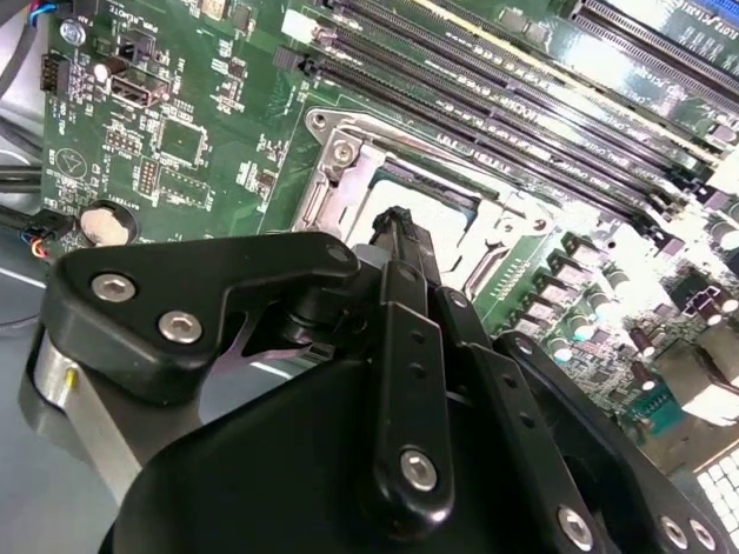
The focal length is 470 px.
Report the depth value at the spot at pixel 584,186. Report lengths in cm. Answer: 17.3 cm or so.
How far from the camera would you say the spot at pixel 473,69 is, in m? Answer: 0.153 m, roughly.
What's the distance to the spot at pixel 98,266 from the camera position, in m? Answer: Estimated at 0.077 m.
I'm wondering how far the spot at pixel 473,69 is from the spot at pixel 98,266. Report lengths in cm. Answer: It's about 12.9 cm.
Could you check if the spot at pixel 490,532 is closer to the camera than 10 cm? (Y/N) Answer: Y
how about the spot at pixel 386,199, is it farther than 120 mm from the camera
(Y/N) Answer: Y
